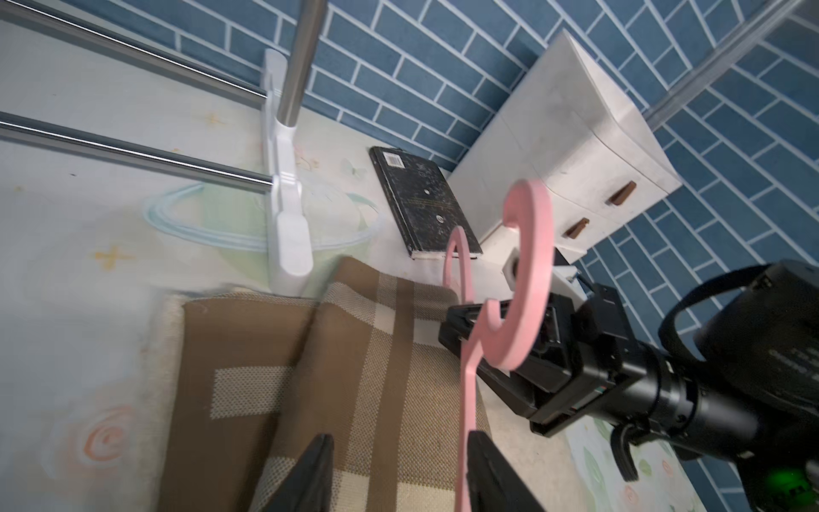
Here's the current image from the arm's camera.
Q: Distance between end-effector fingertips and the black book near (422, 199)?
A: It measures 41.6 cm.
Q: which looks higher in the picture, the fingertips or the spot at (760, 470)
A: In the picture, the fingertips appear higher than the spot at (760, 470).
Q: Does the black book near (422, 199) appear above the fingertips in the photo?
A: Yes.
